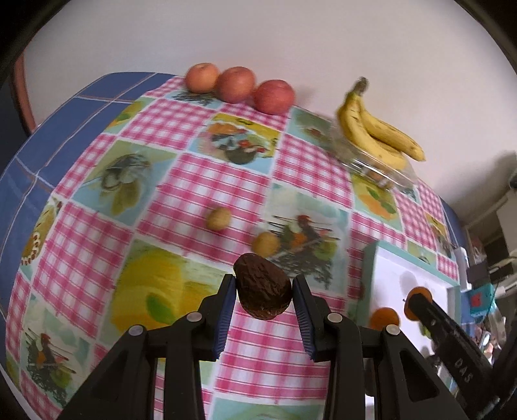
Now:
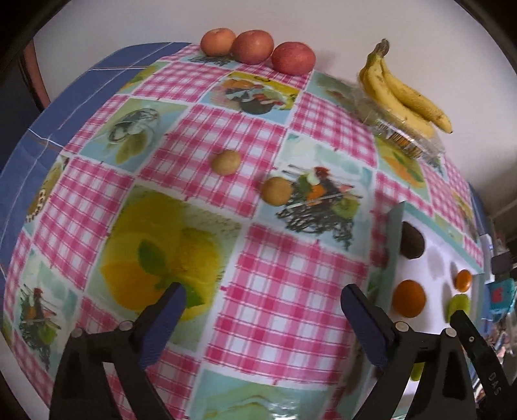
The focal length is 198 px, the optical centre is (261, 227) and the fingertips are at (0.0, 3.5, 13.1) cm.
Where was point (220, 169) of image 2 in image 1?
[213, 226]
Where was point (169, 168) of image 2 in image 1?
[165, 223]
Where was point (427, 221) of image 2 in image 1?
[399, 252]
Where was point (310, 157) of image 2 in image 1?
[292, 206]
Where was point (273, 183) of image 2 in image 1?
[262, 238]
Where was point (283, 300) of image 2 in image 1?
[276, 336]
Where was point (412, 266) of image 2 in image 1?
[386, 293]
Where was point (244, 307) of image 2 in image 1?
[245, 345]
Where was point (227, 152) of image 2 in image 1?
[218, 208]
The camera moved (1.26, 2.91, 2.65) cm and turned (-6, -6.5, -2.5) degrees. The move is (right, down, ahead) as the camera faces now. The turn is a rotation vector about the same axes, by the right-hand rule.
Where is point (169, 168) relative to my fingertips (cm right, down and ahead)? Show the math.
In image 1: (165, 223)
Lens distortion: too large to triangulate
Estimated depth ≈ 17.4 cm
Right of the camera ≈ -9.1 cm
Down from the camera ≈ -5.8 cm
Offset = (right, down, depth) - fingertips = (-9.1, -5.8, 17.4) - (0.0, 3.5, 13.1) = (-9.1, -9.3, 4.3) cm
Between the fingers? no
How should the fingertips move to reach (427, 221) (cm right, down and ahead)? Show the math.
In image 1: (399, 252)
Lens distortion: too large to triangulate
Estimated depth ≈ 18.3 cm
Right of the camera ≈ 20.7 cm
Down from the camera ≈ -0.7 cm
Offset = (right, down, depth) - fingertips = (20.7, -0.7, 18.3) - (0.0, 3.5, 13.1) = (20.7, -4.2, 5.2) cm
Between the fingers? no
